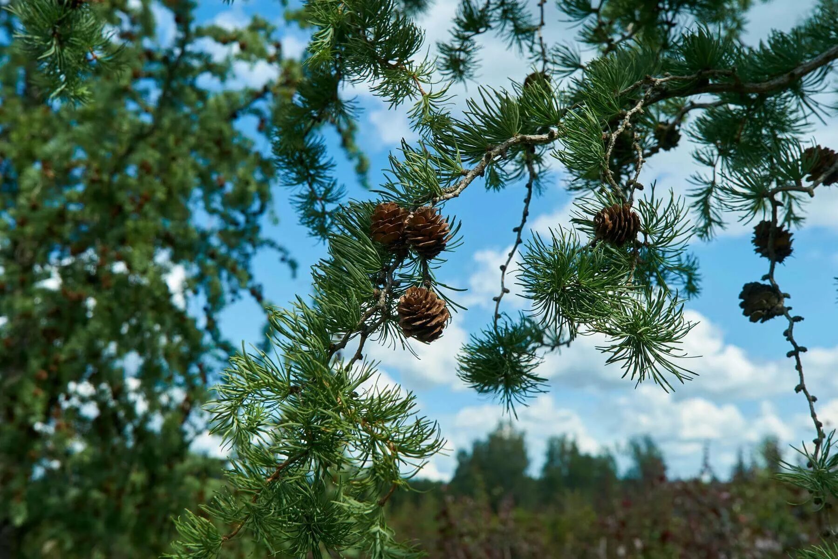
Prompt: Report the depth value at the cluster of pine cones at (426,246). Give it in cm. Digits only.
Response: 43.3

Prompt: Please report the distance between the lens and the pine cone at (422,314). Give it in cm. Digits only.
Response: 41.4

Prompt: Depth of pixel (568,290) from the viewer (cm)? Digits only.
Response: 45.1

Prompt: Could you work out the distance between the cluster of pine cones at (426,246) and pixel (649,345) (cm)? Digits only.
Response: 12.2

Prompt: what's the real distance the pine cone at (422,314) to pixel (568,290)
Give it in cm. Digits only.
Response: 8.4

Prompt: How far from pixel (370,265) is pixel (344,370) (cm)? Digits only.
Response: 5.9

